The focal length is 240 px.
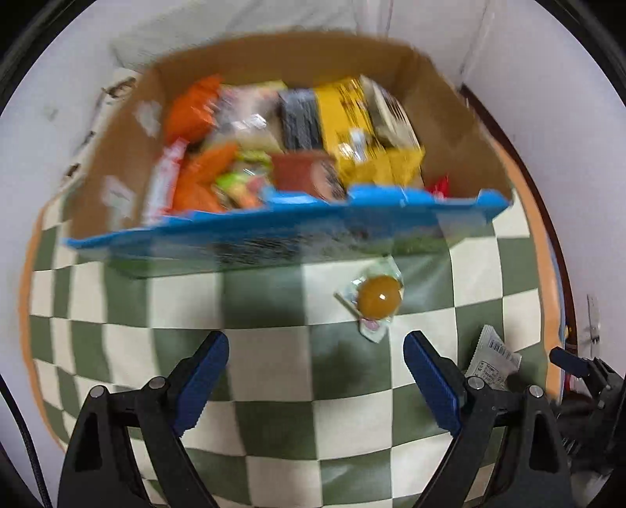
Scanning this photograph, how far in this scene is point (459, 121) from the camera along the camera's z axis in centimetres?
19.1

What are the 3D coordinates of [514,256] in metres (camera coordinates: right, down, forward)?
(0.255, -0.008, 0.231)

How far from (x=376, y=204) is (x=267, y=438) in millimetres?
234

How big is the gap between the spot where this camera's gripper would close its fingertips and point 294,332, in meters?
0.09

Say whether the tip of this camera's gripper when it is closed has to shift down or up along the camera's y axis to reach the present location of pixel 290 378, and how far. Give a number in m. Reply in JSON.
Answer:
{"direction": "down", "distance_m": 0.071}

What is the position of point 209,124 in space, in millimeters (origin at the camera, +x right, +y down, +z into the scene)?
(-113, -148, 210)

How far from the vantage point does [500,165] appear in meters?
0.15

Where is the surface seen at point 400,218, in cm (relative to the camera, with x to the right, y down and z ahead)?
(5.1, -2.7, 13.8)

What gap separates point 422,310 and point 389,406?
0.10 m

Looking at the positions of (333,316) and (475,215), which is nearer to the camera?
(475,215)

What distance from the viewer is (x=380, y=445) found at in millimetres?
195

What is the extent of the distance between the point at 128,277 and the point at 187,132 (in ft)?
0.56

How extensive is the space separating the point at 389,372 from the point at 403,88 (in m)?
0.37

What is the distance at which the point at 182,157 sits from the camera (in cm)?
21.8

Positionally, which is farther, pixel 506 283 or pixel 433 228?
pixel 506 283

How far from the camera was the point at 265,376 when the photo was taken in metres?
0.20

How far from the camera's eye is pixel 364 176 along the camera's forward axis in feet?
0.66

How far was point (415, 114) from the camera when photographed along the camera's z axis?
259mm

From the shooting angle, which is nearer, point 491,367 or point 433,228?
point 433,228

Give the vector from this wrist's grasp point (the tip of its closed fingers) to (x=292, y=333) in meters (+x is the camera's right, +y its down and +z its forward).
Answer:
(-0.020, 0.029, 0.080)

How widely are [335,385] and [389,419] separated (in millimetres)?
74

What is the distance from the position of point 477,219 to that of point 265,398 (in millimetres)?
239

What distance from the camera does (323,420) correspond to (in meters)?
0.20

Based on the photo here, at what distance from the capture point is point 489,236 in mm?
235

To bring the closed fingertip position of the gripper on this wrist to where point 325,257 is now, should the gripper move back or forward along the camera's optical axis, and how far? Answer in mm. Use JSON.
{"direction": "forward", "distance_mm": 76}
